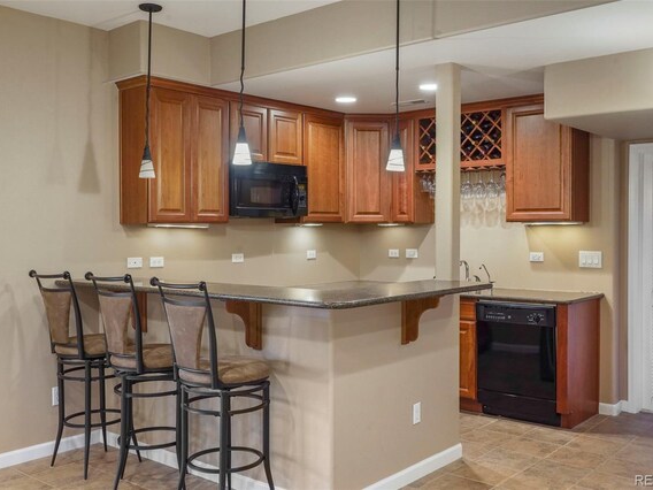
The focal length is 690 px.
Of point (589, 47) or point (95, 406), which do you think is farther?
point (95, 406)

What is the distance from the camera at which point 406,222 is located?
5858 mm

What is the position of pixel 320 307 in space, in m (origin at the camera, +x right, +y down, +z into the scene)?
(-0.03, 0.26, 2.84)

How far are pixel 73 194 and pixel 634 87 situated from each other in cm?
345

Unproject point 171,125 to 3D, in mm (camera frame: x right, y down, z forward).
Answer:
(-1022, -787, 4570)

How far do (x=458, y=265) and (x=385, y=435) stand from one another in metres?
1.20

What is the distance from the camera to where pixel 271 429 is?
344 cm

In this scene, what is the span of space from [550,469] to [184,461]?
2061mm

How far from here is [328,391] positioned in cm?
320

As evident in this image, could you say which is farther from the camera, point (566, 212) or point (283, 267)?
point (283, 267)

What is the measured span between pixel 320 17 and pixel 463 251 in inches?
98.8

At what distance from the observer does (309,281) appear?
19.6 ft

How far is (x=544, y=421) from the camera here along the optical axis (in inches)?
187

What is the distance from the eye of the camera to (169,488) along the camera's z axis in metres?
3.65

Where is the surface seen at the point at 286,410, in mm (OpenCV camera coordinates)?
(-194, 808, 3370)

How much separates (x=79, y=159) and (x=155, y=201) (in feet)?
1.76

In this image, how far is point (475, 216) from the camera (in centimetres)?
572

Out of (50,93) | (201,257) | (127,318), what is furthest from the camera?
(201,257)

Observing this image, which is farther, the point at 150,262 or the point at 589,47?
the point at 150,262

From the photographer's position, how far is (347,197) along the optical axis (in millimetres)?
5818

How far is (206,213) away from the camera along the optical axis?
482cm

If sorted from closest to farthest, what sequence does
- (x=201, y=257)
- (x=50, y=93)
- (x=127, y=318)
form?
1. (x=127, y=318)
2. (x=50, y=93)
3. (x=201, y=257)

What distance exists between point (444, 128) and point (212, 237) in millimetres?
1994
